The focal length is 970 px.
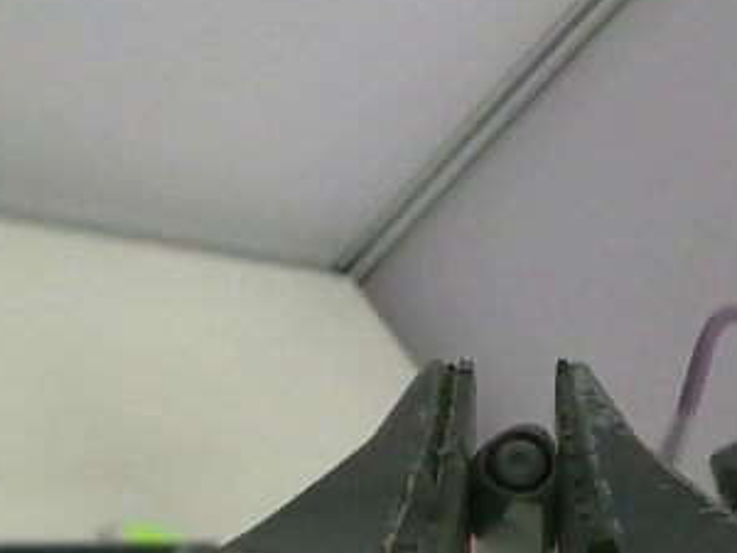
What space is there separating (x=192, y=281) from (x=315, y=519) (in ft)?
2.23

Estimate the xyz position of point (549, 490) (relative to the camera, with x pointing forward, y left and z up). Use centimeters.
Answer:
(11.9, -2.3, -2.7)

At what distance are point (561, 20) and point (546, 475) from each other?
804 millimetres

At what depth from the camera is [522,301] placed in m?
0.89

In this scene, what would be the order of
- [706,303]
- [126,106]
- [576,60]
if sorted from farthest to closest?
1. [576,60]
2. [706,303]
3. [126,106]

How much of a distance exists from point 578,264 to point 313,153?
255 mm

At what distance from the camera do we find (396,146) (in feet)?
2.90

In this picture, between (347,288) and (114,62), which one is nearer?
(114,62)

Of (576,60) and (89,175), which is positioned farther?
(576,60)

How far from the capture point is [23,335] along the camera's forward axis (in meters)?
0.58

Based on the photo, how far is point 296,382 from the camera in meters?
0.74

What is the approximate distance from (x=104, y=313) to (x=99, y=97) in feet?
0.46

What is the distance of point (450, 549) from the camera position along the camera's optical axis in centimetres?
9.3

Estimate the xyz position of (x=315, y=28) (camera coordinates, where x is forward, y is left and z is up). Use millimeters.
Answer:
(713, 37, 180)

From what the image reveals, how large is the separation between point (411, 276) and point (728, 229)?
1.048ft

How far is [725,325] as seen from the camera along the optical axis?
0.77 metres

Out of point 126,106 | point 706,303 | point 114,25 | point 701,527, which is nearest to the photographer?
point 701,527

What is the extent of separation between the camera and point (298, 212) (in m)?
0.88

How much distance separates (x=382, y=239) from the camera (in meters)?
0.97

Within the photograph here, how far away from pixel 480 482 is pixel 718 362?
0.71 m

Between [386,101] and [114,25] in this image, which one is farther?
[386,101]

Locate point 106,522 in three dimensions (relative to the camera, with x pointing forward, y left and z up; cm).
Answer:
(51.5, 13.1, -12.5)

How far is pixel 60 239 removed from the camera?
2.232ft
